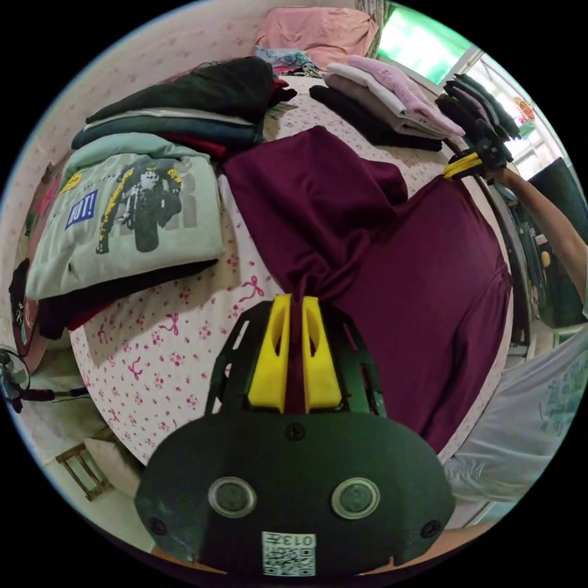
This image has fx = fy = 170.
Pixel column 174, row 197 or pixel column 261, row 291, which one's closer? Pixel column 174, row 197.
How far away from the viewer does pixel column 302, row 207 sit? 19.8 cm.
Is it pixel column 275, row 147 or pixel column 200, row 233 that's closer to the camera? Pixel column 200, row 233.
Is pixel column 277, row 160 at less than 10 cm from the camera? Nope.
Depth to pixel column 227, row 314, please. 20.2 cm.
